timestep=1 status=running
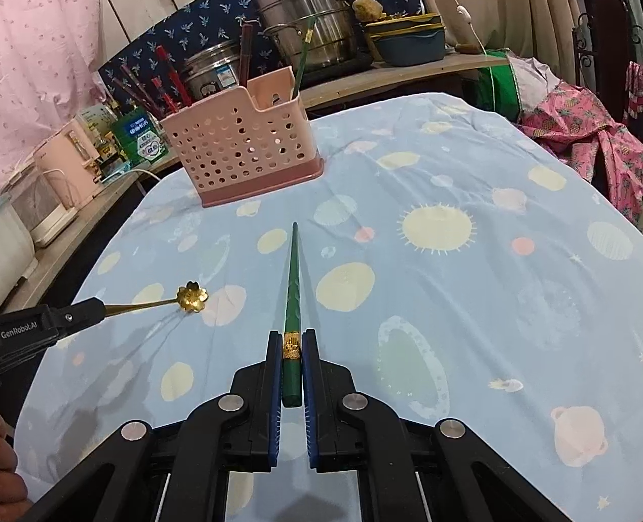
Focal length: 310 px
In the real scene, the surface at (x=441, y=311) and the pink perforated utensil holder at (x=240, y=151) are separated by 31 cm, point to point.
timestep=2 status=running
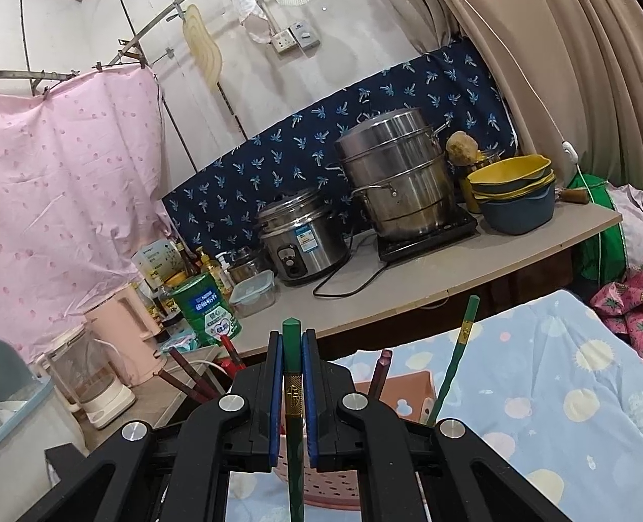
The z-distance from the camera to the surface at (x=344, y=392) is 9 cm.
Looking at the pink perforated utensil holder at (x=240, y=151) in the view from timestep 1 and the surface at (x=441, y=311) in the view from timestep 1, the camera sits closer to the surface at (x=441, y=311) in the view from timestep 1.
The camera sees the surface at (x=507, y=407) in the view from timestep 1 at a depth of 13 cm.
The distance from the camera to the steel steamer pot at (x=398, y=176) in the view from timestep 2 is 74 cm.
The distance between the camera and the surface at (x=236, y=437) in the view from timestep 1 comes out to 7 cm.
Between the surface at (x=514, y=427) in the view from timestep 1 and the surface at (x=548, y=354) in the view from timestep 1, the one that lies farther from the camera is the surface at (x=548, y=354) in the view from timestep 1.
